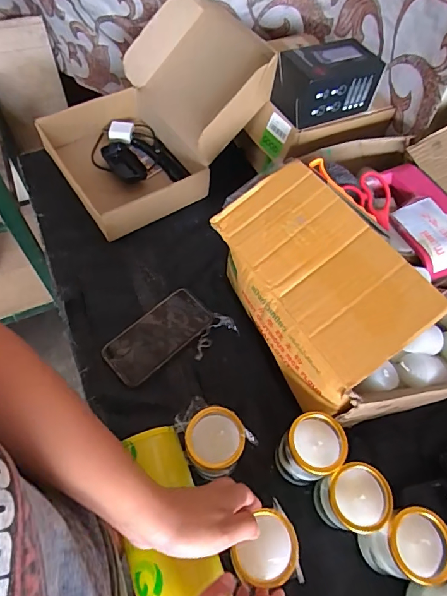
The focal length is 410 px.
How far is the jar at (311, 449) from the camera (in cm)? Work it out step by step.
Endpoints: (307, 412), (306, 485)
Real span ≈ 8.7 cm
Apparent span = √((307 − 306)² + (485 − 412)²) = 73 px
Distance from the camera = focal length × real span / apparent span = 410 × 8.7 / 73 = 48.9 cm
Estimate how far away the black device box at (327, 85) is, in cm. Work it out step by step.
Endpoints: (273, 82), (379, 82)
Real span ≈ 17.0 cm
Apparent span = 379 − 273 = 106 px
Distance from the camera = focal length × real span / apparent span = 410 × 17.0 / 106 = 65.8 cm
